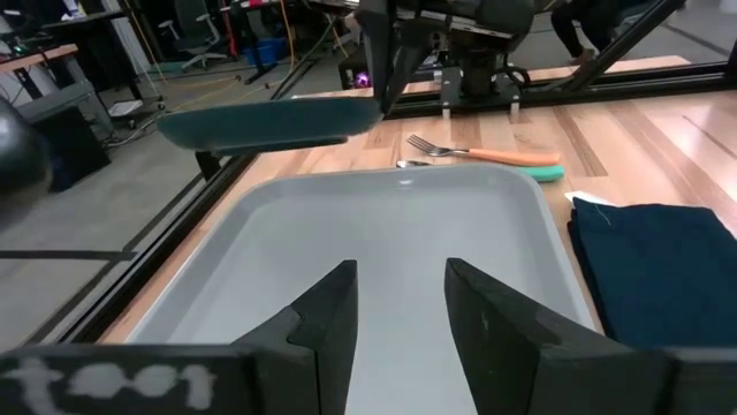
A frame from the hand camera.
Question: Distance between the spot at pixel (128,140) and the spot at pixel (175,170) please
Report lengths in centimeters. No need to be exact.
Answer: around 101 centimeters

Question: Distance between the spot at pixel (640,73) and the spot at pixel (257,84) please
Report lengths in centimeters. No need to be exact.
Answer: around 365 centimeters

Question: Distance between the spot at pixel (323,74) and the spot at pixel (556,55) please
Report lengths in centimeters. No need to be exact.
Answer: around 209 centimeters

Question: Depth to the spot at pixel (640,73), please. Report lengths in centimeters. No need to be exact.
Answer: around 59 centimeters

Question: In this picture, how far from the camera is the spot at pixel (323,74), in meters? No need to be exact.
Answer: around 3.69 meters

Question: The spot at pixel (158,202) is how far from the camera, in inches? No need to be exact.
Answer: around 89 inches

